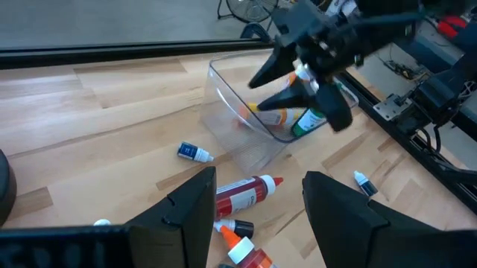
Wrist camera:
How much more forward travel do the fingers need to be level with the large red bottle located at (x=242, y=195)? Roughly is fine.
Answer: ~0.17m
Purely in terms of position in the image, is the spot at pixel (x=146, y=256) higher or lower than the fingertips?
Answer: Lower
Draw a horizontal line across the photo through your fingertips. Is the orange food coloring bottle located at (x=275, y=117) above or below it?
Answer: Above
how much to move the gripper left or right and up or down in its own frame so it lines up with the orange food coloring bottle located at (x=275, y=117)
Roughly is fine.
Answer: Right: 0.05m, down: 0.06m
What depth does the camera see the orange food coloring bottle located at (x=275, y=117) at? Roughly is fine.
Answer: ~0.42m
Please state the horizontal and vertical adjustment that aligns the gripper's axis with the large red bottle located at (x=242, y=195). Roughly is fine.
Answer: Left: 0.01m, down: 0.12m
